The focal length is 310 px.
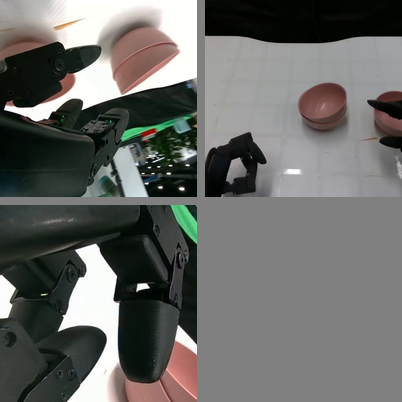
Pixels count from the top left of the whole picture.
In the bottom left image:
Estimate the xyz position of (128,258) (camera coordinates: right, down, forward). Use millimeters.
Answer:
(12, -18, 123)

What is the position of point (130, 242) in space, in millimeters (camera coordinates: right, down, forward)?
(12, -23, 116)

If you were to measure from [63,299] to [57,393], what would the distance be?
0.161ft

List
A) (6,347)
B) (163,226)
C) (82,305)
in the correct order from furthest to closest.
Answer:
(82,305)
(163,226)
(6,347)

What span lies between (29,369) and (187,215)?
3.211ft

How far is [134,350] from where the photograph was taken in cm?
12.8

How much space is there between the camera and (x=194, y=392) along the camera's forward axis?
0.364m

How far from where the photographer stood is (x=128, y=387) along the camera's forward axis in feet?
1.015

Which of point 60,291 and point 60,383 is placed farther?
point 60,291

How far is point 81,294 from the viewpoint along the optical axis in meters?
0.352

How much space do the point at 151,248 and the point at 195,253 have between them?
819 mm

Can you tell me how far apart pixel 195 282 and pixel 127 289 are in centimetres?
82.8

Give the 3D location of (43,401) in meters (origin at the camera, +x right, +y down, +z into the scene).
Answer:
(-0.017, 0.030, 0.099)

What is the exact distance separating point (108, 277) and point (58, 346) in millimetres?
336

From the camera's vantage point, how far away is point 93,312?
356 millimetres

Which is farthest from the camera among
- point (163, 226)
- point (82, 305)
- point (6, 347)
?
point (82, 305)

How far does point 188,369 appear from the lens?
1.232 ft

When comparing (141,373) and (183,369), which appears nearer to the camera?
(141,373)

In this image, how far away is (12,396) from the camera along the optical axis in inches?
3.56

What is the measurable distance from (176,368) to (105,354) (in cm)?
10.2

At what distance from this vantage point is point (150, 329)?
4.93 inches

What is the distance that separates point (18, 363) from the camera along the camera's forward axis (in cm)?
9.2
